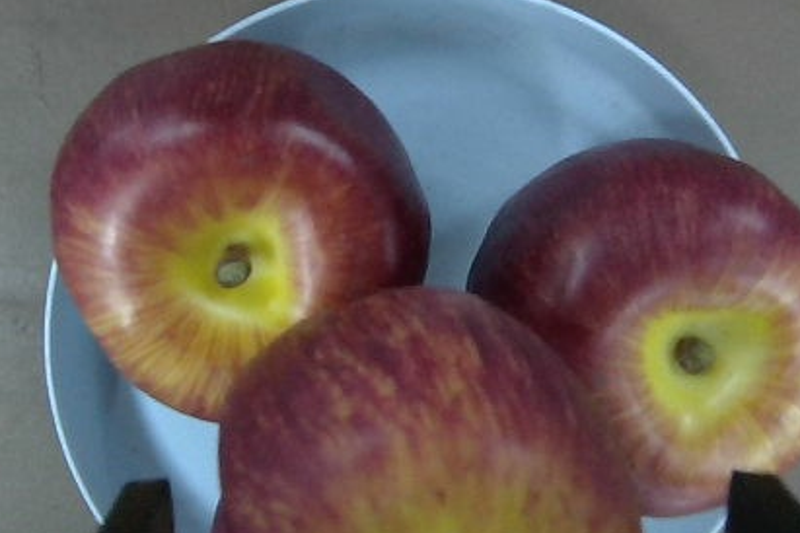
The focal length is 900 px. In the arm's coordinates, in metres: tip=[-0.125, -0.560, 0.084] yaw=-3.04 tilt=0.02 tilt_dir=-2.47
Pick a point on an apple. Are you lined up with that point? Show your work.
Apple: at (431, 483)
Going straight down, the gripper lands at: (418, 356)
Offset right in the image ~ -0.005 m
Offset up in the image ~ 0.022 m (measured parallel to the ground, though from here the point appears below the landing spot)
Image right, in the arm's axes = (cos(yaw), sin(yaw)) = (cos(-3.04), sin(-3.04)) = (-0.995, -0.101)
Image up, in the arm's axes = (-sin(yaw), cos(yaw)) = (0.101, -0.995)
Move = offset right * image right + offset up * image up = -0.005 * (-0.995, -0.101) + 0.022 * (0.101, -0.995) = (0.007, -0.021) m
New position = tip + move = (-0.125, -0.560) + (0.007, -0.021) = (-0.118, -0.581) m
Length of the move = sqrt(0.007**2 + (-0.021)**2) = 0.022 m
Lined up (within 0.02 m)? 0.022 >= 0.02, so no
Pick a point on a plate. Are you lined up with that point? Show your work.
Plate: at (530, 74)
Going straight down, the gripper lands at: (418, 356)
Offset right in the image ~ 0.028 m
Offset up in the image ~ 0.076 m
Image right, in the arm's axes = (cos(yaw), sin(yaw)) = (cos(-3.04), sin(-3.04)) = (-0.995, -0.101)
Image up, in the arm's axes = (-sin(yaw), cos(yaw)) = (0.101, -0.995)
Move = offset right * image right + offset up * image up = 0.028 * (-0.995, -0.101) + 0.076 * (0.101, -0.995) = (-0.020, -0.078) m
New position = tip + move = (-0.125, -0.560) + (-0.020, -0.078) = (-0.145, -0.638) m
Length of the move = sqrt((-0.020)**2 + (-0.078)**2) = 0.081 m
Lined up (within 0.02 m)? 0.081 >= 0.02, so no
